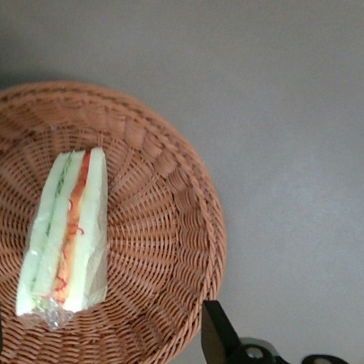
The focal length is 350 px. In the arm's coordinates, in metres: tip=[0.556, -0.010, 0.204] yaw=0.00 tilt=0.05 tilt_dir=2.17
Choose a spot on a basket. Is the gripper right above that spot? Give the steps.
Basket: at (155, 154)
Going straight down, the gripper lands at: (140, 222)
Offset right in the picture ≈ 0.015 m
Offset up in the picture ≈ 0.069 m
Picture right, in the arm's axes = (cos(yaw), sin(yaw)) = (cos(0.00), sin(0.00)) = (1.000, 0.000)
Picture up, in the arm's axes = (-sin(yaw), cos(yaw)) = (0.000, 1.000)
Move = offset right × picture right + offset up × picture up = 0.015 × (1.000, 0.000) + 0.069 × (0.000, 1.000) = (0.015, 0.069) m
Target = tip + move = (0.556, -0.010) + (0.015, 0.069) = (0.571, 0.059) m
Length of the move = √(0.015² + 0.069²) = 0.071 m
Lined up (within 0.02 m)? 0.071 ≥ 0.02, so no
